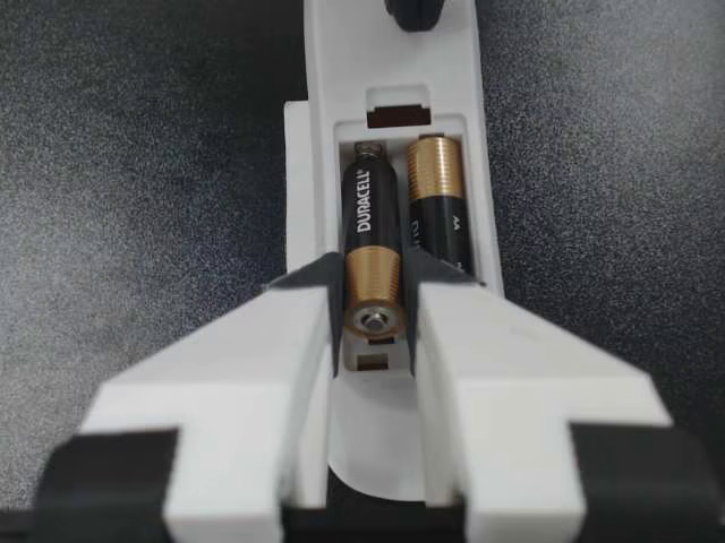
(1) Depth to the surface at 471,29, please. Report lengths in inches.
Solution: 7.2
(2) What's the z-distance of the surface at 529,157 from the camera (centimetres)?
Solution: 20.0
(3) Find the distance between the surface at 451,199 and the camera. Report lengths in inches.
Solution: 6.8
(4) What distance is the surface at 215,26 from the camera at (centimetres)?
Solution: 21.4
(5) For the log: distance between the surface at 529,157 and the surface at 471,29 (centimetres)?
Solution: 3.9
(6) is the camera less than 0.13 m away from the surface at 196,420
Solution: yes
